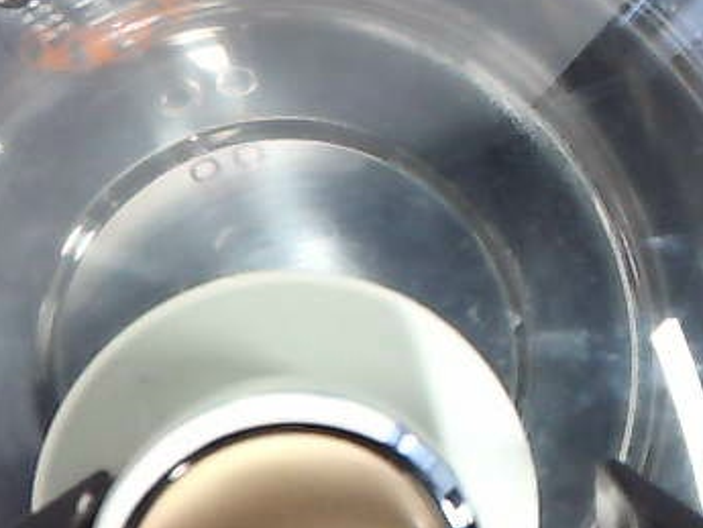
In three-dimensional space, how far apart are pixel <257, 306> and pixel <561, 516>? Round it. Answer in a sentence.
The straight-line distance between pixel <257, 306> and pixel <561, 516> is 6 inches.
distance camera pixel <561, 516>
Round it. Answer in a sentence.
The picture puts pixel <561, 516> at a depth of 10 inches.
In the actual world, pixel <104, 408> is how far from pixel <349, 198>? Round it. Answer in a sentence.
As the crow flies, pixel <104, 408> to pixel <349, 198> is 5 inches.
I'd like the distance from the camera to pixel <518, 166>. Round it. Answer in a sentence.
The distance between the lens and pixel <518, 166> is 10 inches.
closer one? pixel <349, 198> / pixel <104, 76>
Answer in a sentence.
In the comparison between pixel <349, 198> and pixel <104, 76>, the closer to the camera is pixel <104, 76>.
I need to know: is pixel <104, 408> over 10 inches from the camera? Reply YES or NO.
NO
From where this photo was taken, how far away is pixel <510, 219>? Round it. Answer in a sentence.
The z-distance from the camera to pixel <510, 219> is 10 inches.
